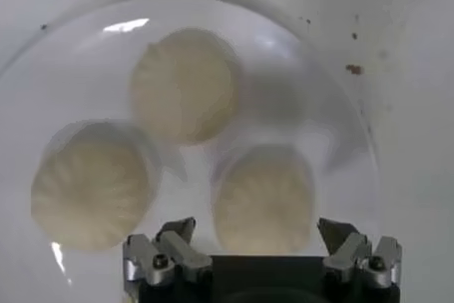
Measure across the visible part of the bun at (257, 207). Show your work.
True span ≈ 7.9 cm
Opposite edges: (214, 207), (311, 207)
Span in pixels = 311 − 214 = 97 px
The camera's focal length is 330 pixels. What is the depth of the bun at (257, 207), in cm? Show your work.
Depth = focal length × true span ÷ span in pixels = 330 × 7.9 ÷ 97 = 26.9 cm
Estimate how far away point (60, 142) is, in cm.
24.2
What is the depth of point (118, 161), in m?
0.247
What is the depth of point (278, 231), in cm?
27.1
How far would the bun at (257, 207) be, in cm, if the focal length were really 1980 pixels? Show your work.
Depth = focal length × true span ÷ span in pixels = 1980 × 7.9 ÷ 97 = 161.3 cm
